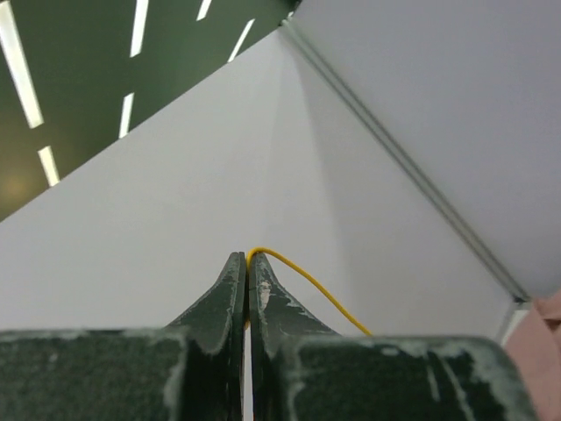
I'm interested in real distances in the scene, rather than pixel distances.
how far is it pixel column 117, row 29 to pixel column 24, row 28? 0.6m
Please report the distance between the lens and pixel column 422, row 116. 0.9m
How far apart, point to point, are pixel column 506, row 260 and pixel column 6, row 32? 2.1m
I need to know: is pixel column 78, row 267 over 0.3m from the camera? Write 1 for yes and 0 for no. 1
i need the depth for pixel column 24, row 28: 1.7m
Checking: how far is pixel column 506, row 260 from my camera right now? 1.0m
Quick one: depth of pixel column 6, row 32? 1.6m
